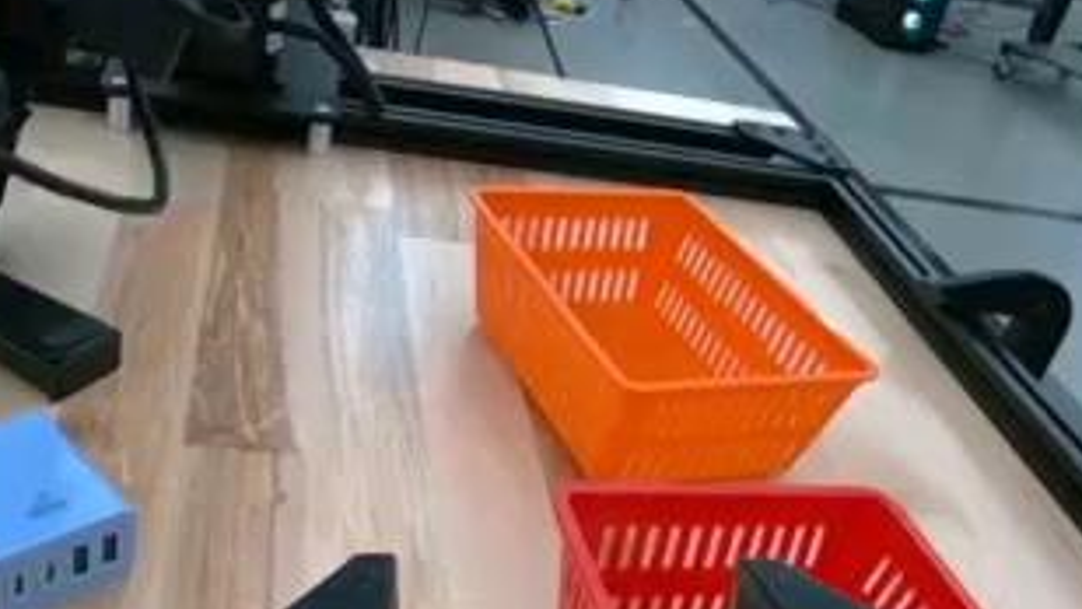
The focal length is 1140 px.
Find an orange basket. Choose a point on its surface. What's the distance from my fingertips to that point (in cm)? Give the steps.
Where the fingertips would meet: pixel (570, 601), depth ~ 10.9 cm
Orange basket: pixel (744, 390), depth ~ 39.8 cm
Forward = object depth - fingertip depth = 39.8 - 10.9 = 28.9 cm
Right of the fingertips ~ 8.9 cm
Down from the fingertips ~ -2.5 cm
Straight-line distance = sqrt(forward**2 + right**2 + down**2) = sqrt(28.9**2 + 8.9**2 + (-2.5)**2) = 30.3 cm
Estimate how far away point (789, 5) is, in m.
4.952
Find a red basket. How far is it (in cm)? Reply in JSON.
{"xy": [656, 540], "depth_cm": 33.7}
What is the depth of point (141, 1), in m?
0.399
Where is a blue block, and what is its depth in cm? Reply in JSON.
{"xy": [26, 526], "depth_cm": 31.4}
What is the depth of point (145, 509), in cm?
36.8
